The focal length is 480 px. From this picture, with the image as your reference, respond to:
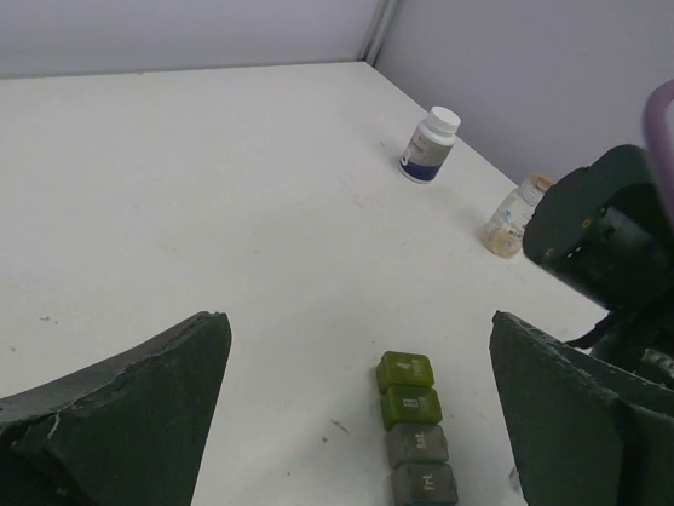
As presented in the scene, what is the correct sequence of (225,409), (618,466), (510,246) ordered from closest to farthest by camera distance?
(618,466) < (225,409) < (510,246)

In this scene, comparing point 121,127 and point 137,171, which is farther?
point 121,127

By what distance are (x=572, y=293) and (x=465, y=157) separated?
0.257m

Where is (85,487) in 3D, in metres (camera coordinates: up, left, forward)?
(-0.038, 0.041, 0.076)

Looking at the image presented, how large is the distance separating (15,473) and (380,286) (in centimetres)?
40.2

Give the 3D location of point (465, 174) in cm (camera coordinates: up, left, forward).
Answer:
(11.0, -18.1, 66.3)

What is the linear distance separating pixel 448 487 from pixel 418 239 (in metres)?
0.278

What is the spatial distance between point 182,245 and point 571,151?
55.8cm

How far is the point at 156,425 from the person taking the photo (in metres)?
0.102

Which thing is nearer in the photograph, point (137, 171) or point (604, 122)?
point (137, 171)

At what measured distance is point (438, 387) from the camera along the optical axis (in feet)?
1.286

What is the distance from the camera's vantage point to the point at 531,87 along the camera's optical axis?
686mm

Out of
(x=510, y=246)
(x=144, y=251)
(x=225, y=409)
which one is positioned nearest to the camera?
(x=225, y=409)

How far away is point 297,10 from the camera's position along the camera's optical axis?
27.72 inches

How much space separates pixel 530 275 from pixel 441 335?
18.0 cm

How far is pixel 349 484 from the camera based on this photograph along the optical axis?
31.3 cm

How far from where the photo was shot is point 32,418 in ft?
0.226

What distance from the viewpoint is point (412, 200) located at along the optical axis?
22.66 inches

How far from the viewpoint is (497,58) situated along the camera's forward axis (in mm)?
710

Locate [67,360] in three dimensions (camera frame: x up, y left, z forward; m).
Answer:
(-0.070, 0.176, 0.312)

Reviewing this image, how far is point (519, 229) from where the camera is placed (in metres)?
0.525

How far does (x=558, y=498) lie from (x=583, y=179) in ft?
0.567
